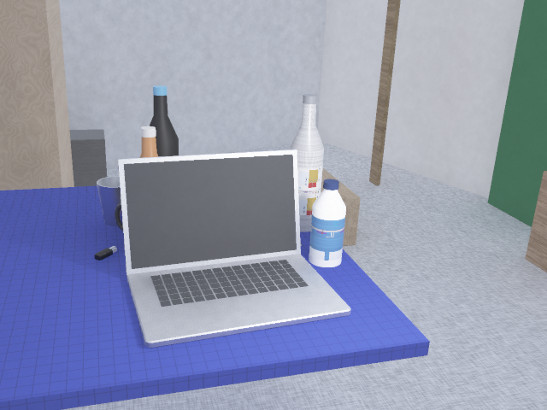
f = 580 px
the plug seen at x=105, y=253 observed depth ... 114 centimeters
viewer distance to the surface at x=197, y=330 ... 90 centimeters
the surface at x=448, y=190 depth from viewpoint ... 406 centimeters
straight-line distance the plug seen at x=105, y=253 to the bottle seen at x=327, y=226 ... 44 centimeters
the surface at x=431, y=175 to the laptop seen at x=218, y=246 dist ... 345 centimeters
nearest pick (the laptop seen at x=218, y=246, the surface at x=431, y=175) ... the laptop seen at x=218, y=246
